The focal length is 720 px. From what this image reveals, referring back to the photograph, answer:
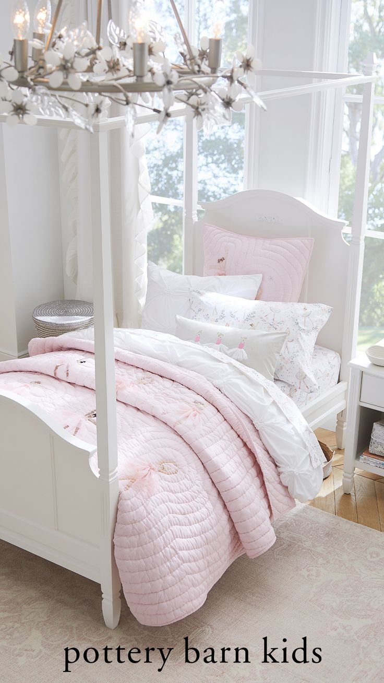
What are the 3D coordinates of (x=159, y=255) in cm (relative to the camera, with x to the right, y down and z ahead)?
(-18, -49, 405)

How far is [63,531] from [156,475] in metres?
0.37

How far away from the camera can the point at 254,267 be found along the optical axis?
3293 mm

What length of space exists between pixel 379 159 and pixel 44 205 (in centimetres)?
192

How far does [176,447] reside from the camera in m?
2.30

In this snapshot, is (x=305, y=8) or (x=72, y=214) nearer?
(x=305, y=8)

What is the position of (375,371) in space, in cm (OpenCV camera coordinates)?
(70, 11, 275)

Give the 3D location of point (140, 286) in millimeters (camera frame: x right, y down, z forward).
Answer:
(-278, -295, 3846)

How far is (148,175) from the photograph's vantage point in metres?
3.71

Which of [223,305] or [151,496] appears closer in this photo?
[151,496]

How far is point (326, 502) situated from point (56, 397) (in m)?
1.21

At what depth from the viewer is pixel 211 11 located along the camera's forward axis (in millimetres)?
3555

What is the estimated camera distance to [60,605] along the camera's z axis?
2.31m

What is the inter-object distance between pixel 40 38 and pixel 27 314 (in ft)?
9.93

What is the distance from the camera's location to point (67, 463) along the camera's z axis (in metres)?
2.15

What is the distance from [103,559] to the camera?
2.12 m

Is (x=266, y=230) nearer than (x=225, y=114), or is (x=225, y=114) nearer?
(x=225, y=114)

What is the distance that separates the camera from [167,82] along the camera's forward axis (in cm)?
97

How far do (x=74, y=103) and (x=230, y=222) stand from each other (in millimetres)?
2322

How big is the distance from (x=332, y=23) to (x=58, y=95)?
2.40 m

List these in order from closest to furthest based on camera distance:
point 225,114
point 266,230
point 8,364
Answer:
1. point 225,114
2. point 8,364
3. point 266,230

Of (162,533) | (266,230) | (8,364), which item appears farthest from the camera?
(266,230)

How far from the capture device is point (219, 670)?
81.4 inches
